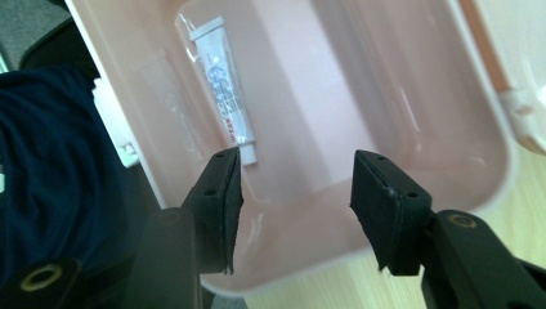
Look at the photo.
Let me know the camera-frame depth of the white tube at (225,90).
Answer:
0.242m from the camera.
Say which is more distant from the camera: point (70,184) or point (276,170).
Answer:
My answer is point (70,184).
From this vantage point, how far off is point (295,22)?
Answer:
Roughly 0.244m from the viewpoint.
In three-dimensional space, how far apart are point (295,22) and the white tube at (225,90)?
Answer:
Estimated: 0.085m.
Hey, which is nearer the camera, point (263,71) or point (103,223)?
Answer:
Point (263,71), it seems.
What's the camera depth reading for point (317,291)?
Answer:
Point (317,291) sits about 0.274m away.
